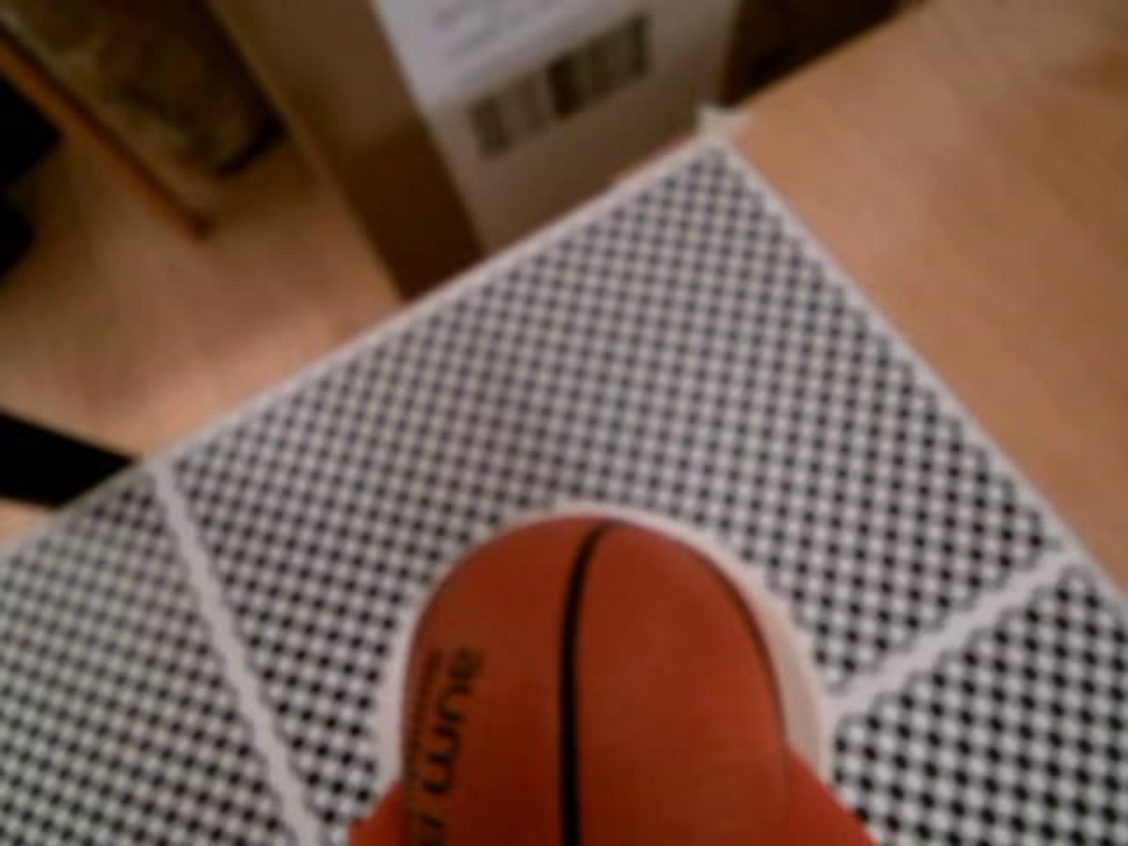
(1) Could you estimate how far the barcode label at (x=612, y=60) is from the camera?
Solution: About 36.9 centimeters
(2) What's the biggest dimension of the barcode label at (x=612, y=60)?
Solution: About 11.7 centimeters
